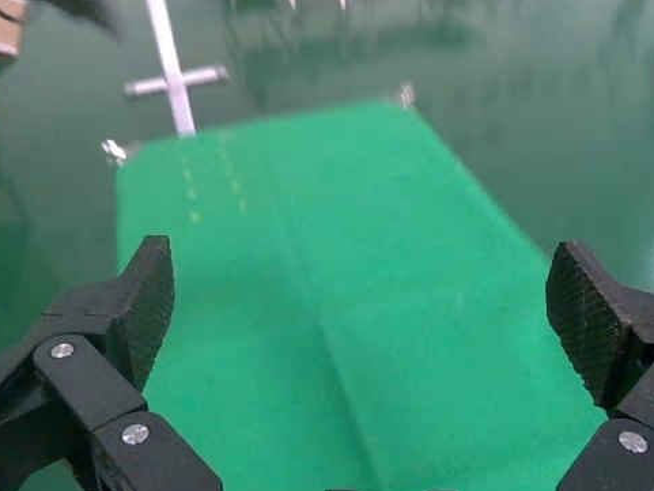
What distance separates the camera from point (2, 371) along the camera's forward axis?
9.7 centimetres

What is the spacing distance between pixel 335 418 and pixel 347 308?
16.5cm

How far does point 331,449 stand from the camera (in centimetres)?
65.1

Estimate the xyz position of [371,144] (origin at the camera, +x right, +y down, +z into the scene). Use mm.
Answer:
(82, -185, 1084)

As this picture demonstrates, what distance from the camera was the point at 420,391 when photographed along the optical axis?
69.1 centimetres

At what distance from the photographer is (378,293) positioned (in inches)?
31.94

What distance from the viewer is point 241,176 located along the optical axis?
1067 millimetres

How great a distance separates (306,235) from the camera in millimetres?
916

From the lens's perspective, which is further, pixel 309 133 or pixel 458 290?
pixel 309 133

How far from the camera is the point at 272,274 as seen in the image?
0.862 metres

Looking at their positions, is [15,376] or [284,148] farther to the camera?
[284,148]

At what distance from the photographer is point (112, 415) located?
8.8cm

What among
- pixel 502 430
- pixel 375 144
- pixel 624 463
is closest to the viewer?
pixel 624 463

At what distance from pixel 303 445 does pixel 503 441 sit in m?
0.214

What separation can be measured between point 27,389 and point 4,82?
240.3 centimetres

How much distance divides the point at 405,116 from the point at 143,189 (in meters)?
0.513

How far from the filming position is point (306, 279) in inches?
33.39

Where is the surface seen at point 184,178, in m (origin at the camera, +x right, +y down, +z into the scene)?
(-0.262, -0.123, 1.088)

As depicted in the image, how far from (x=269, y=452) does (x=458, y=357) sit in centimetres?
24.7

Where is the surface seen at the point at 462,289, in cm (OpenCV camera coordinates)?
(18.2, 5.8, 79.7)

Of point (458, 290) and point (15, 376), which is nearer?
point (15, 376)

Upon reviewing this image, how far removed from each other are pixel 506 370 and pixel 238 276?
1.286 feet

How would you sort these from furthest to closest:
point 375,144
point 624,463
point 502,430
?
point 375,144 → point 502,430 → point 624,463
